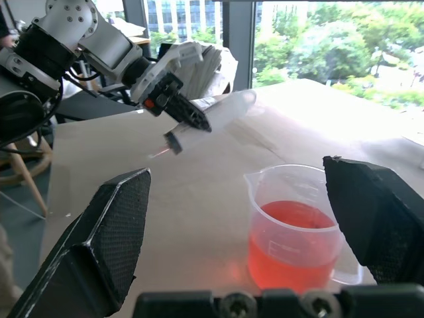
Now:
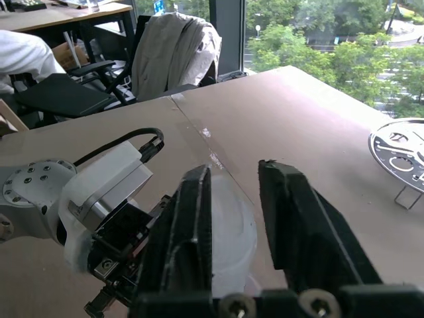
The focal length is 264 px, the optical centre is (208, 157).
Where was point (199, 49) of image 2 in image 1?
[218, 70]
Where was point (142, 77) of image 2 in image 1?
hidden
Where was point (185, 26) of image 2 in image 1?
[204, 51]
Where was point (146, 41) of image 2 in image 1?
hidden
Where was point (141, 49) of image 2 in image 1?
hidden
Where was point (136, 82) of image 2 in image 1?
hidden
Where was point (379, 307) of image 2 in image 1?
on the gripper
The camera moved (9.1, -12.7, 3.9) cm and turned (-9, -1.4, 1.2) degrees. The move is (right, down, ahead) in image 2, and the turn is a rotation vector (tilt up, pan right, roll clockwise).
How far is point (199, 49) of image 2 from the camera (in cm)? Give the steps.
In image 1: (218, 70)
Lens distortion: small
Corrected for the turn = (218, 70) rotated by (9, 1.4, -1.2) degrees = (223, 21)
Disparity in y = 21 - 49 = -28 px
Pixels from centre = 21 - 157 = -136 px
Depth = (focal length * move down - pixels from centre * move ahead) / disparity = (264 * (-12.7) - (-136) * 3.9) / (-28) = (-3352.8 - (-530.4)) / (-28) = -2822.4 / (-28) = 100.8 cm
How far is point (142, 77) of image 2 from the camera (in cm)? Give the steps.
In image 1: hidden, so can't triangulate
Depth by eye ≈ 114.7 cm
